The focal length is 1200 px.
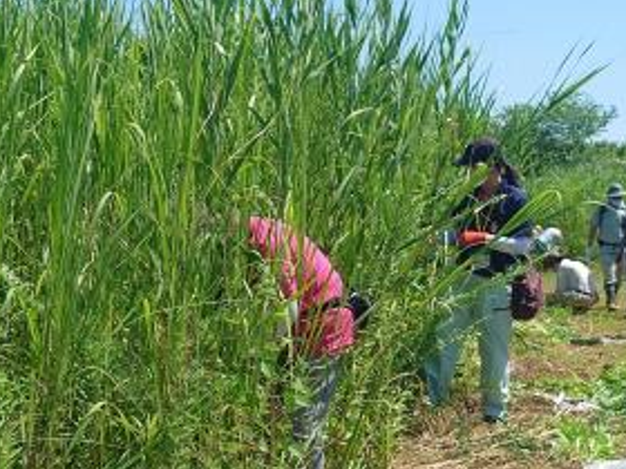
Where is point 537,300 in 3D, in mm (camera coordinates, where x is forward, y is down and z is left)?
(6930, 375, -1244)

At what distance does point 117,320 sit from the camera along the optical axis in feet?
10.4

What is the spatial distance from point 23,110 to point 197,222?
564 millimetres

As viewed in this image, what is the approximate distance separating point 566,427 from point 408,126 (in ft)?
9.10

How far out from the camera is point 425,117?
4.84m

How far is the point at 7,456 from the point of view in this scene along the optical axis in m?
2.74

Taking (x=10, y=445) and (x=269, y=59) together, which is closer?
(x=10, y=445)

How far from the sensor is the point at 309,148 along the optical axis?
405cm

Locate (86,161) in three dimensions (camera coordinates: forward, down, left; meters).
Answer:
(2.91, -0.18, 0.56)

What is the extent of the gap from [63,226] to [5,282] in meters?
0.33

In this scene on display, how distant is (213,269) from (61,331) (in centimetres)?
74

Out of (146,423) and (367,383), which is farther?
(367,383)

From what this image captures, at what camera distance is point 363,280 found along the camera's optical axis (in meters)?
4.27

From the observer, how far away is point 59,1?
12.5 feet

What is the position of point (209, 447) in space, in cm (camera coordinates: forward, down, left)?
(330, 59, 29)

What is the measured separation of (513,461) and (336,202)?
8.76 feet

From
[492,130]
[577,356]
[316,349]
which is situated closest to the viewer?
[316,349]

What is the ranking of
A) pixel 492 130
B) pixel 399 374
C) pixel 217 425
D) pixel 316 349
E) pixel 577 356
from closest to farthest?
pixel 217 425, pixel 316 349, pixel 399 374, pixel 492 130, pixel 577 356

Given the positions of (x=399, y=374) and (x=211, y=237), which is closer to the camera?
(x=211, y=237)

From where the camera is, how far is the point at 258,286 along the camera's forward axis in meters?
3.51

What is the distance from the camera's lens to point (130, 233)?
3.29 m

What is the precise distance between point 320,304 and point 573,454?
9.88 feet

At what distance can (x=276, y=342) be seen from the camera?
354 centimetres
